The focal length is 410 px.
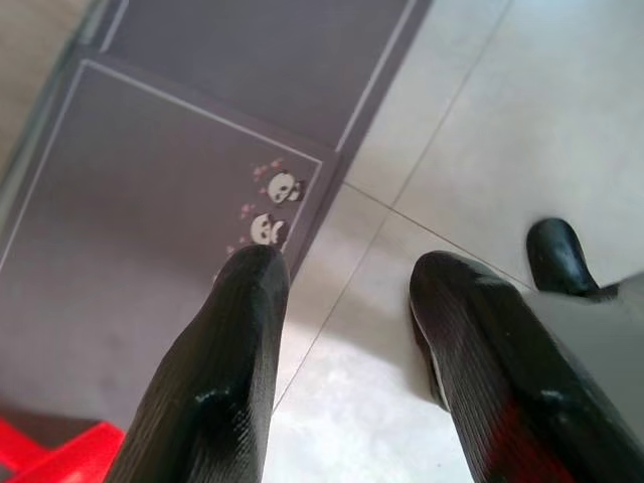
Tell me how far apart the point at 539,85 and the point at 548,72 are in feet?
0.07

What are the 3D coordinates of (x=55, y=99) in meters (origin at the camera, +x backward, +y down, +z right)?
(-0.650, -0.221, -0.435)

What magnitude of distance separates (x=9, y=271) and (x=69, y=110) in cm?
27.9

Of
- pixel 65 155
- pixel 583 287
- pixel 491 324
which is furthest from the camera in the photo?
pixel 65 155

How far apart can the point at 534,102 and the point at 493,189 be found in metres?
0.14

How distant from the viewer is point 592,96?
58.6cm

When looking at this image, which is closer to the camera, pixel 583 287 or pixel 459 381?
pixel 459 381

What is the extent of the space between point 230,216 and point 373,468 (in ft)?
1.46

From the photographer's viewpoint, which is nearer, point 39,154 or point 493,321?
point 493,321

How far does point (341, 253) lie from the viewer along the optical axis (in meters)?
0.62

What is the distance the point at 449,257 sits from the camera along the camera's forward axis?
3.66 inches

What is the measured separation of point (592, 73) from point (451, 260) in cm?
65.6

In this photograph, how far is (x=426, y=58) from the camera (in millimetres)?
604

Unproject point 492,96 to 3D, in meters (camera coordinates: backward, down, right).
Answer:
(-0.598, -0.207, 0.245)

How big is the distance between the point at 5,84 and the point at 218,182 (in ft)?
1.07

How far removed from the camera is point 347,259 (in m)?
0.61

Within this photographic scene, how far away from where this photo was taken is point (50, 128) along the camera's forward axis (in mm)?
651

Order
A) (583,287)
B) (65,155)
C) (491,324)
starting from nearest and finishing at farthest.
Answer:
(491,324) → (583,287) → (65,155)

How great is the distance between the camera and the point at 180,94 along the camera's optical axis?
2.047 ft

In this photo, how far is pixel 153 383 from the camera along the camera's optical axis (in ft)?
0.20

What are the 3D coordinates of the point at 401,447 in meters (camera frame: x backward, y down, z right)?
(-0.616, 0.322, 0.115)

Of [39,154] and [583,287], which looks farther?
[39,154]

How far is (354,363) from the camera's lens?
0.62m
